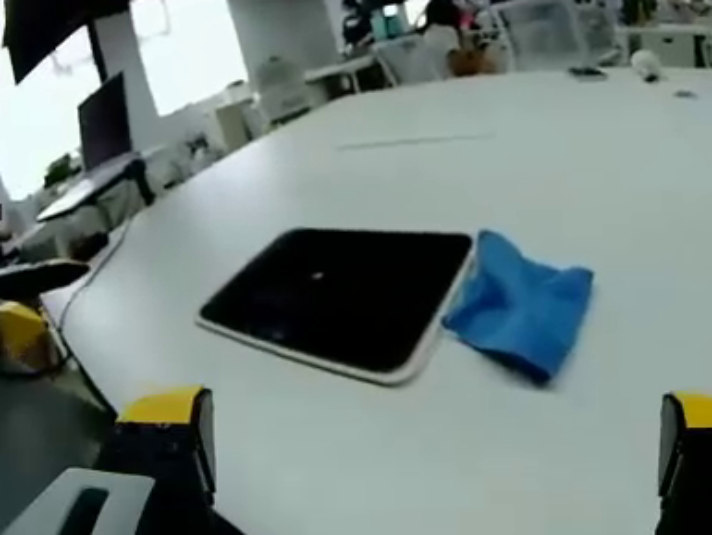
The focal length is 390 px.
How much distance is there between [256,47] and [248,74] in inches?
20.24

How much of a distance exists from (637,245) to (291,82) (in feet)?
13.195

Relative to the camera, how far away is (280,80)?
3.649 meters

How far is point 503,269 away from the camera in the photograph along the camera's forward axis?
242 mm

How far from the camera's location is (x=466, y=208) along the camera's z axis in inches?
15.11

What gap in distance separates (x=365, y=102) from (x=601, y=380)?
1145 millimetres

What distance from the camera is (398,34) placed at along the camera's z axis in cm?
358.3

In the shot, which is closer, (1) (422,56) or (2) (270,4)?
(1) (422,56)

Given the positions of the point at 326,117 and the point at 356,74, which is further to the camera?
the point at 356,74

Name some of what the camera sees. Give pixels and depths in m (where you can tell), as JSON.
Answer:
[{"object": "blue cloth", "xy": [522, 302], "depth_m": 0.215}, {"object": "dark mirror", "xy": [341, 298]}]

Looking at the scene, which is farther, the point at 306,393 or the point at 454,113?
the point at 454,113

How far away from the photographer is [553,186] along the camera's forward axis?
0.366 metres

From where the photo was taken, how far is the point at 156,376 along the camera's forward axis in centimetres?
30.6

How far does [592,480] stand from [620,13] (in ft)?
11.404

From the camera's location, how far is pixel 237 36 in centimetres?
503.3

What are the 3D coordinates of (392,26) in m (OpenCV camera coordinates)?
(0.321, -2.569, 3.618)

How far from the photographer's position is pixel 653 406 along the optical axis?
0.490 feet

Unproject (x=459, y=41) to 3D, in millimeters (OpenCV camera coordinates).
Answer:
(610, -1400, 2075)
